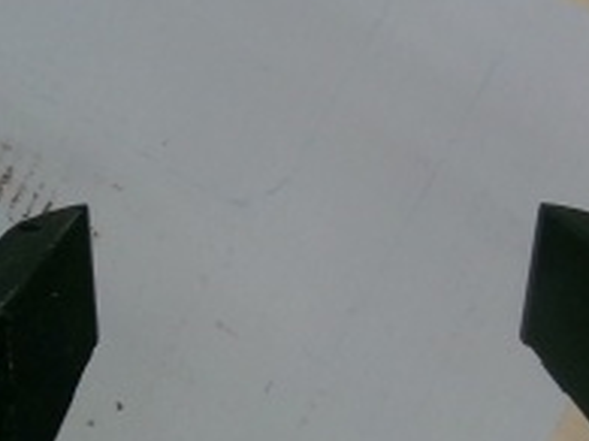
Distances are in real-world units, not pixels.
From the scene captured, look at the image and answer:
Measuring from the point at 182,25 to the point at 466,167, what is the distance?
0.190 meters

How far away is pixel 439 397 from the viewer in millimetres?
369

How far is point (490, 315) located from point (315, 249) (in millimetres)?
103

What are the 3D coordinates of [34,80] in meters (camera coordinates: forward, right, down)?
(0.399, -0.163, -0.088)

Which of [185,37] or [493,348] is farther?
[185,37]

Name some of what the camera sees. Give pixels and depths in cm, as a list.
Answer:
- matte paper (246, 152): 38.9 cm

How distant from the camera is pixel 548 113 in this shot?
1.259 ft

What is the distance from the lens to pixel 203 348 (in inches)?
14.85

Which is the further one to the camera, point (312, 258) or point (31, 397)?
point (312, 258)

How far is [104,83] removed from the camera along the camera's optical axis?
397mm

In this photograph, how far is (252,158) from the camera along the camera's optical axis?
0.388 metres

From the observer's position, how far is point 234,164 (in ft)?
1.273

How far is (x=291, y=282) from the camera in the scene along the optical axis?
379 mm

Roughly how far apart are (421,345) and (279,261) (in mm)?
92

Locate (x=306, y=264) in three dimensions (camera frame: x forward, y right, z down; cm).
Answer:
(38.0, 0.6, 2.5)

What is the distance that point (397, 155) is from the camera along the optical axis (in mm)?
384

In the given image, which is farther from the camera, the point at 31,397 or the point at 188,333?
the point at 188,333

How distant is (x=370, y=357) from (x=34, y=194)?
0.221 metres
